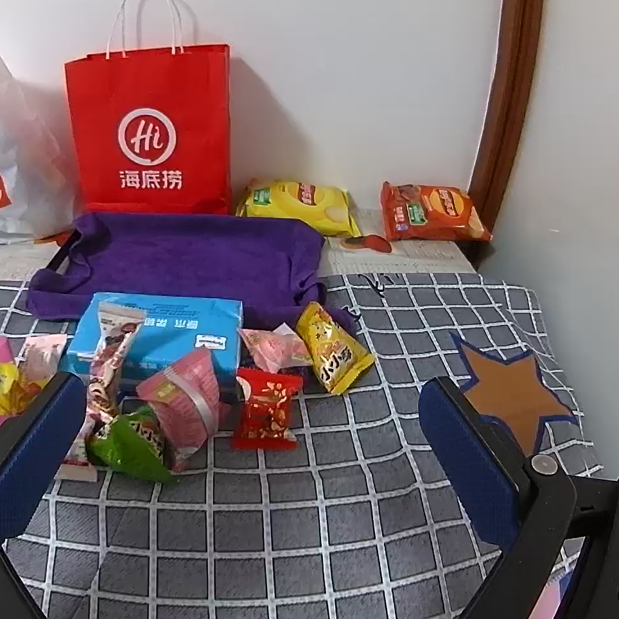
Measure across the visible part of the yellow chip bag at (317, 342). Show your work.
Physical size ≈ 8.1 cm
Endpoints: (297, 322), (356, 379)
Size in the image = sqrt((356 - 297)^2 + (379 - 322)^2) = 82 px
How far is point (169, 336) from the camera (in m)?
0.339
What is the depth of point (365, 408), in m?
0.342
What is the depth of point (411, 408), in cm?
33.7
